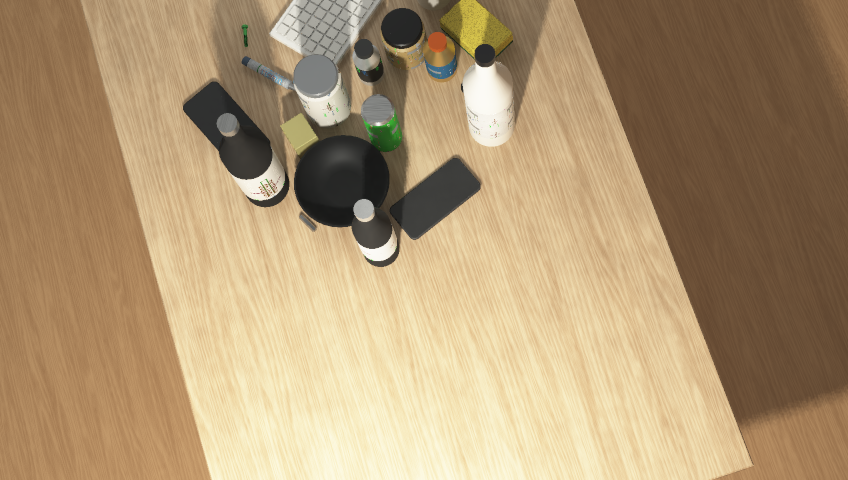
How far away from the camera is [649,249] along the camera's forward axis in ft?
7.205

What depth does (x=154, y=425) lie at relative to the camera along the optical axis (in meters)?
2.799

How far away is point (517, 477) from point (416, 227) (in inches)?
16.88

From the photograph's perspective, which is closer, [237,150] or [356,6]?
[237,150]

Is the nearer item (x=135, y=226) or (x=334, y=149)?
(x=334, y=149)

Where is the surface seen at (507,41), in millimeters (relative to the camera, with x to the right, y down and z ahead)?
(138, -328, 2284)

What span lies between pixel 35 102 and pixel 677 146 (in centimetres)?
138.3

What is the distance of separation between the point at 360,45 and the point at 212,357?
552 millimetres

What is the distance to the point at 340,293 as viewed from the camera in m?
2.218

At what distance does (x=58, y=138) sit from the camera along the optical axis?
117.32 inches

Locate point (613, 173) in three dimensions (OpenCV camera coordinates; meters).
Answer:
(0.306, -0.108, 2.234)

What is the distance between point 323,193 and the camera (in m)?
2.260

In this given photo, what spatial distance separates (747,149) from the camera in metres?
2.849

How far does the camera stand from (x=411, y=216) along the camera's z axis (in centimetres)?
223.4

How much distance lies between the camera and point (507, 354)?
2171 mm

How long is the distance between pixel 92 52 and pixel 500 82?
1.295 m

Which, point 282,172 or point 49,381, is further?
point 49,381
